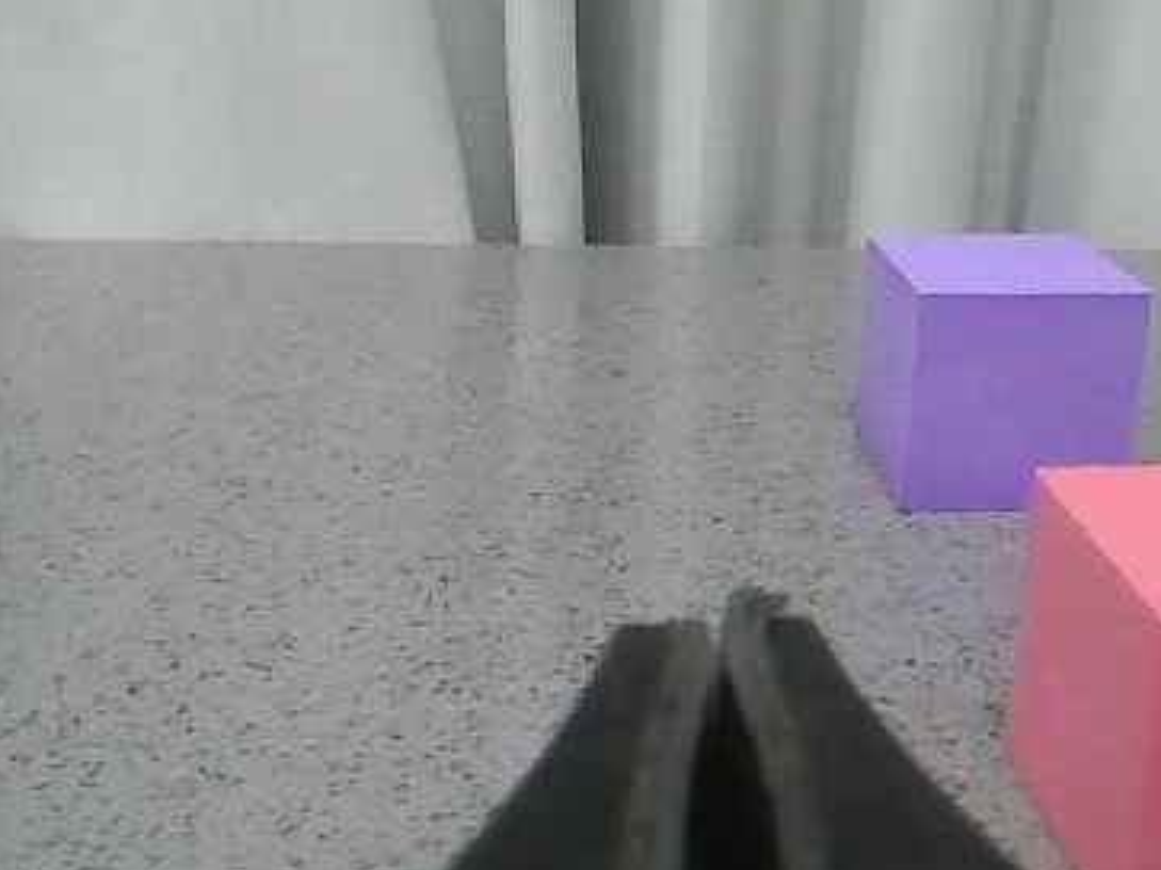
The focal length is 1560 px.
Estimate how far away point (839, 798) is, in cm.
8.9
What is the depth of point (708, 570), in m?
0.371
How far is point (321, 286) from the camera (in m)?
0.581
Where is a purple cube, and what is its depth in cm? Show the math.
Location: (1002, 334)
Endpoints: (861, 372), (1140, 372)
Apparent span = 1140 - 861 = 279 px
Real span: about 7.7 cm
Distance from the camera = focal length * real span / apparent span = 1560 * 7.7 / 279 = 43.1 cm
